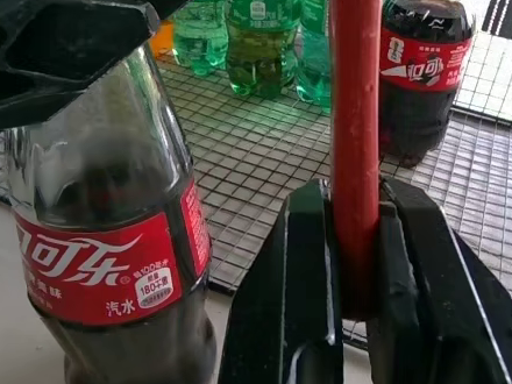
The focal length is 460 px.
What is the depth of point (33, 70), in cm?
8.8
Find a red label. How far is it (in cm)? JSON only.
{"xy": [416, 65], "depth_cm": 27.3}
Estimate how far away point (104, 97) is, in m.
0.117
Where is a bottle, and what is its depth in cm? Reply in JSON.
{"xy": [428, 22], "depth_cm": 26.5}
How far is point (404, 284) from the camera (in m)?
0.062
